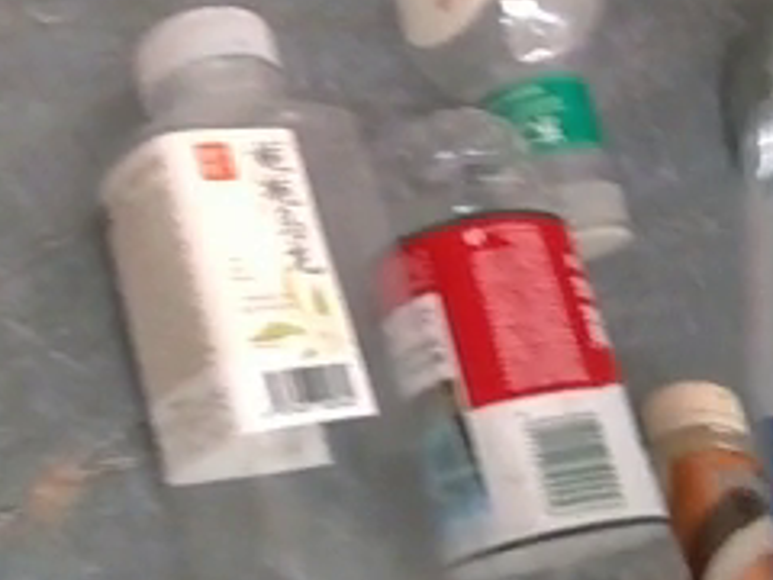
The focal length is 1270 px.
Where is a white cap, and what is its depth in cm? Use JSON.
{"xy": [185, 40], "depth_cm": 35.6}
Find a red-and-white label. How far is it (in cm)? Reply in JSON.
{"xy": [494, 330], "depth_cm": 34.4}
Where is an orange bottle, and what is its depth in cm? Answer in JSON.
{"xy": [716, 484], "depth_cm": 39.3}
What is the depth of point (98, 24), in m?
0.389
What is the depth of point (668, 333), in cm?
47.1
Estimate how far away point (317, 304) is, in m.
0.315
